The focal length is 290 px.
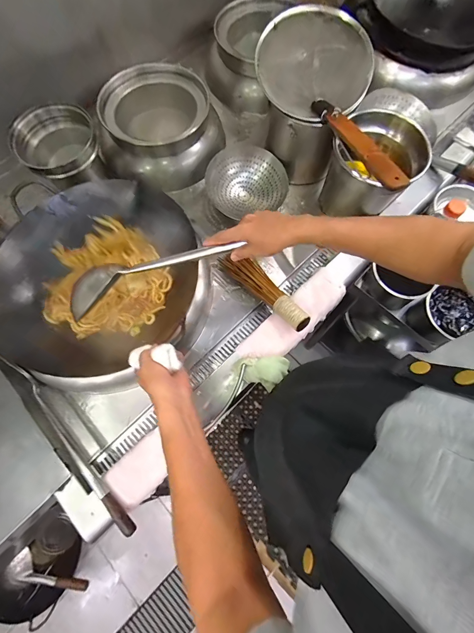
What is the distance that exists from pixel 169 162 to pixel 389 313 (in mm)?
826

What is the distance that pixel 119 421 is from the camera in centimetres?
71.2

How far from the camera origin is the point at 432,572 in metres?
0.156

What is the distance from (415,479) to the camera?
0.667 ft

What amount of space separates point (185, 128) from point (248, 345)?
2.651ft

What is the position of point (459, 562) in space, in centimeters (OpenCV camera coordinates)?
(11.5, 12.7, 15.1)

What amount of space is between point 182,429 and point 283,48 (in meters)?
0.971

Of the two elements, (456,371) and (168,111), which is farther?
(168,111)

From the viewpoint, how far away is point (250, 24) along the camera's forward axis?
3.309 ft

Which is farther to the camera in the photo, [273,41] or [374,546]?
[273,41]

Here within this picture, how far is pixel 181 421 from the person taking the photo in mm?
430

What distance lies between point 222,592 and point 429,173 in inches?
43.40

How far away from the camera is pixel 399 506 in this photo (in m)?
0.197

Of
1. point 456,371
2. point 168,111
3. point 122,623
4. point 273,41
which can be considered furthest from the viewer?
point 122,623

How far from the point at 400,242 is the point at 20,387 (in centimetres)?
85.0

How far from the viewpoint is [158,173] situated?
92.1 centimetres

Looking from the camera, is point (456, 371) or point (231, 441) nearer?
point (456, 371)

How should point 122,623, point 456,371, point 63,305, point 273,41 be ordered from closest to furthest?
point 456,371 → point 63,305 → point 273,41 → point 122,623

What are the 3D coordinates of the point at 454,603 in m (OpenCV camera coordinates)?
(0.106, 0.139, 0.142)

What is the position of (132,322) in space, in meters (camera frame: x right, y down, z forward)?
(-0.229, 0.012, 0.641)

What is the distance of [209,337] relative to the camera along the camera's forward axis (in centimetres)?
78.8

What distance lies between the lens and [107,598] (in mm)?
1229

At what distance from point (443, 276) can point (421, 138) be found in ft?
1.797
